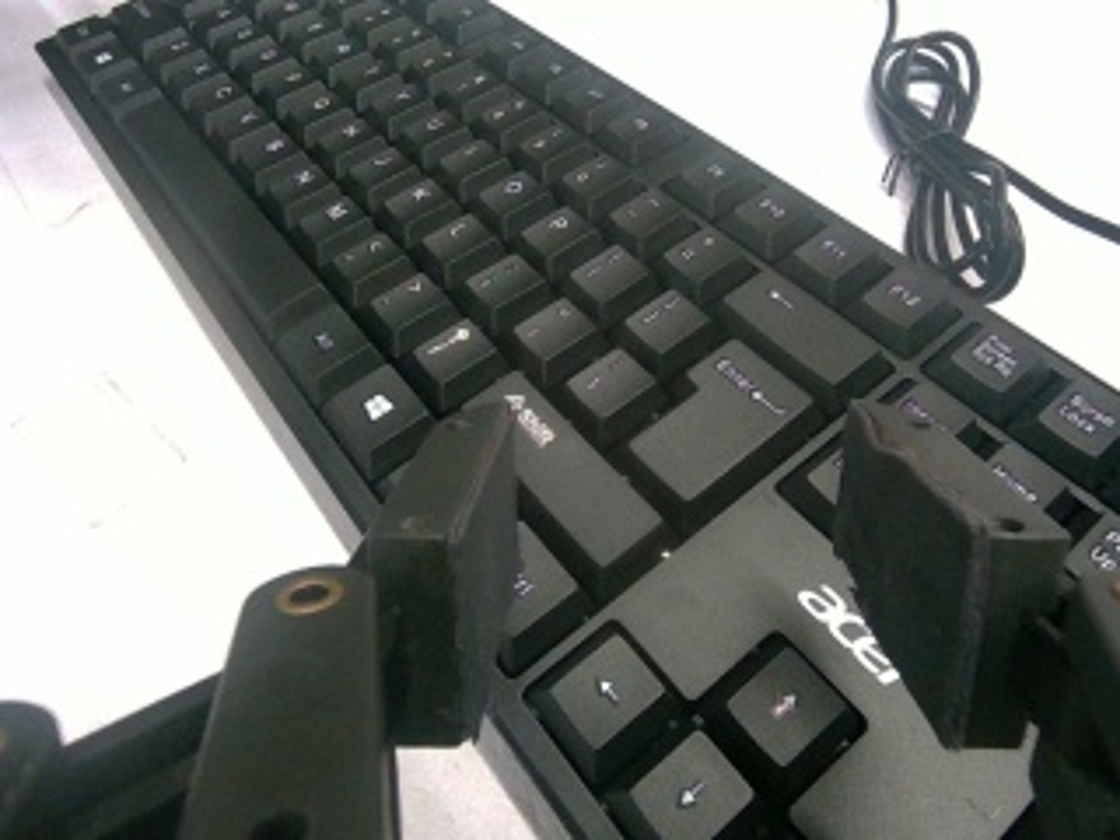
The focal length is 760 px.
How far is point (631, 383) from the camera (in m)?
0.15
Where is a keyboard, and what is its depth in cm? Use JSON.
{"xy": [456, 232], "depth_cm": 17.9}
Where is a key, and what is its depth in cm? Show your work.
Pixel: (740, 428)
Opposite edges: (684, 404), (758, 478)
Apparent size = √((758 − 684)² + (478 − 404)²) = 105 px
Actual size ≈ 2.0 cm
Distance = focal length × actual size / apparent size = 760 × 2.0 / 105 = 14.5 cm
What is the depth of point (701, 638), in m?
0.12
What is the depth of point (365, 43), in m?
0.24
